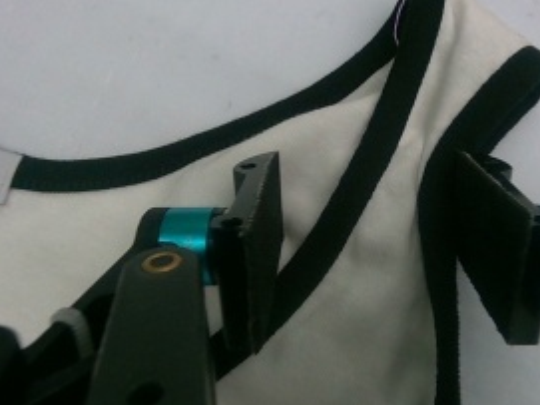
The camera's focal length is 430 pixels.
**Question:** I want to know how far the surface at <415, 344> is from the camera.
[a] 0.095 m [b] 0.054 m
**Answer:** [a] 0.095 m

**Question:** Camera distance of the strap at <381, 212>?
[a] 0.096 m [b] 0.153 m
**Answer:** [a] 0.096 m

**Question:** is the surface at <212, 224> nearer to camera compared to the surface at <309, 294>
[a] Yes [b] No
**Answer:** [a] Yes

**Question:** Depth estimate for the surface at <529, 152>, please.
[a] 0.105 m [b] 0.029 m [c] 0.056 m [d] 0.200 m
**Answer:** [a] 0.105 m

